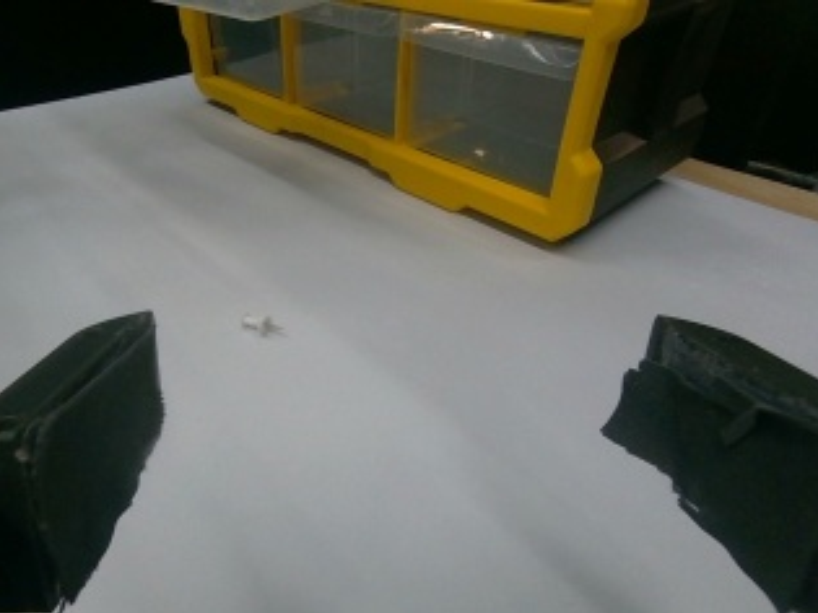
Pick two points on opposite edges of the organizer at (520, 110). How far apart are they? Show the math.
True size ≈ 33.3 cm
Edge pixels: (247, 120), (702, 120)
Size in pixels = 702 - 247 = 455 px
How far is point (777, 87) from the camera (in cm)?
139.0
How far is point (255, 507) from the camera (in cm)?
19.0
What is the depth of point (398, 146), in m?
0.373
